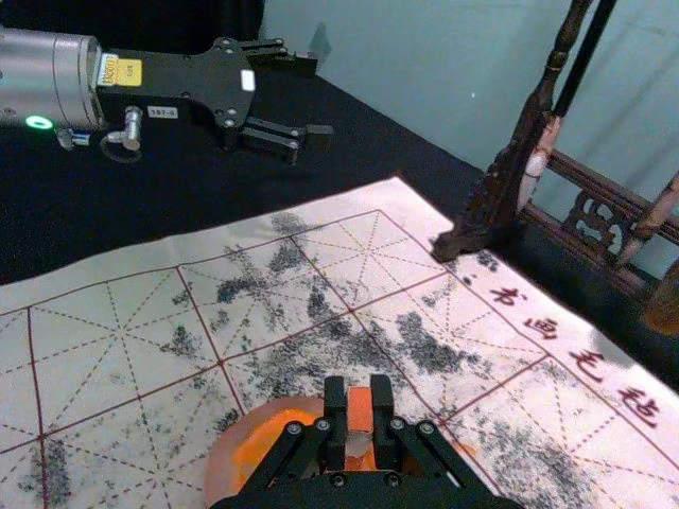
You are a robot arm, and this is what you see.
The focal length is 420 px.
Prompt: What's the distance from my viewpoint to point (x=564, y=297)?
Response: 33.1 centimeters

Prompt: Straight-line distance, point (x=595, y=199) to point (x=564, y=297)?
Response: 9.1 centimeters

Prompt: What's the distance from my viewpoint to point (x=626, y=64)?
Response: 34.1 centimeters

Prompt: How far does the camera sit from point (x=595, y=199)?
Response: 27.5 centimeters

Prompt: For my depth test, please say which of point (x=502, y=82) and point (x=218, y=422) is the farther object.
Response: point (x=502, y=82)

Prompt: Can you see whether point (x=89, y=355) or point (x=586, y=139) is farther from the camera?
Response: point (x=586, y=139)

